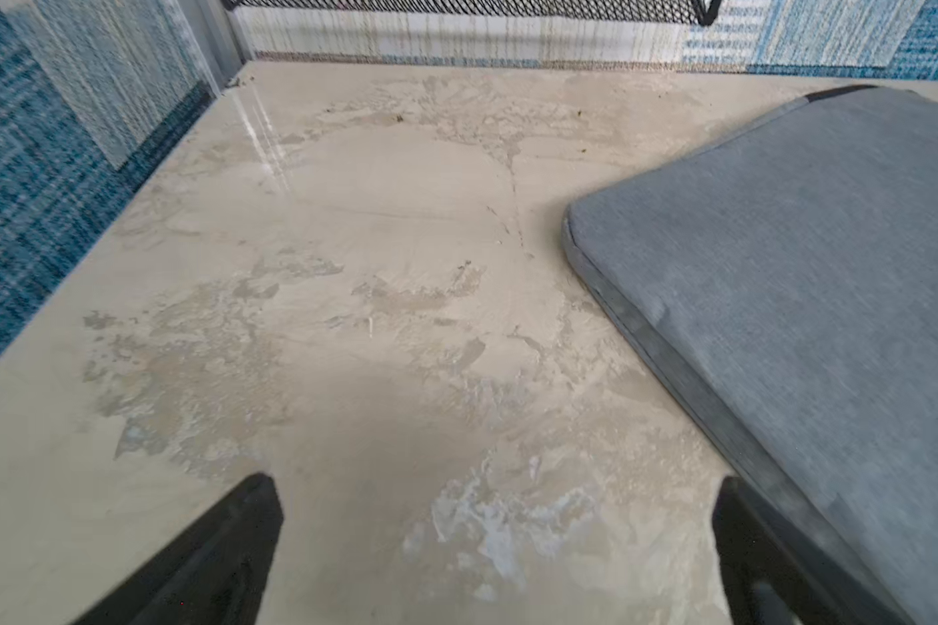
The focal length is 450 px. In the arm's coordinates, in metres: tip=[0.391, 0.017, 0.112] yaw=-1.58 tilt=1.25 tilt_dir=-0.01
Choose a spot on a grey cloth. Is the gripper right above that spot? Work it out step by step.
Grey cloth: pixel (904, 306)
Spot straight below the gripper: (505, 595)
Gap right in the picture: about 0.180 m
Gap up in the picture: about 0.095 m
Picture right, in the arm's axes = (cos(yaw), sin(yaw)) = (cos(-1.58), sin(-1.58)) = (-0.009, -1.000)
Picture up, in the arm's axes = (-sin(yaw), cos(yaw)) = (1.000, -0.009)
Move = gap right * picture right + gap up * picture up = 0.180 * (-0.009, -1.000) + 0.095 * (1.000, -0.009) = (0.093, -0.181) m
Goal = tip + move = (0.391, 0.017) + (0.093, -0.181) = (0.484, -0.164) m
Length of the move = sqrt(0.093^2 + (-0.181)^2) = 0.203 m
Lined up (within 0.02 m)? 0.203 >= 0.02, so no
